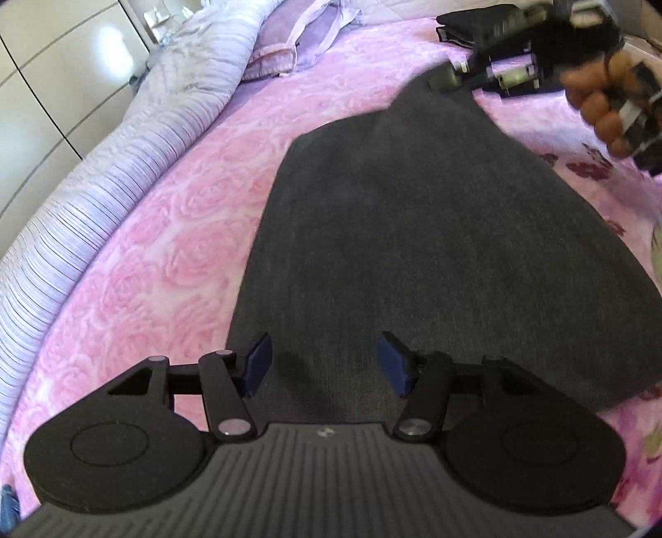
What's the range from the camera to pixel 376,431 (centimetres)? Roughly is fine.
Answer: 6
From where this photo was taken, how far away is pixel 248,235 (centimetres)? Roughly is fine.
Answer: 34
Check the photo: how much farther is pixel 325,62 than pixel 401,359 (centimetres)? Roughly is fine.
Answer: 55
